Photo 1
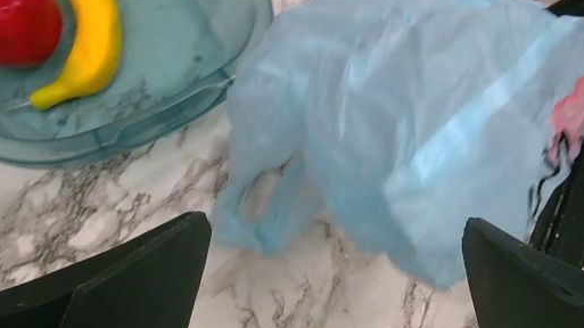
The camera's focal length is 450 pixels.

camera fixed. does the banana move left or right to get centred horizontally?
right
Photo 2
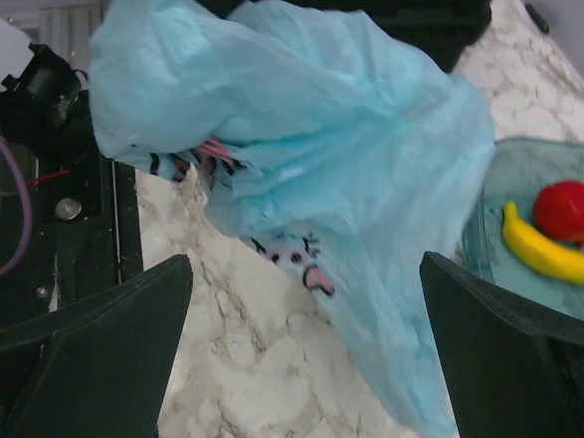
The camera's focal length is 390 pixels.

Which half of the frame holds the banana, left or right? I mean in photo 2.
right
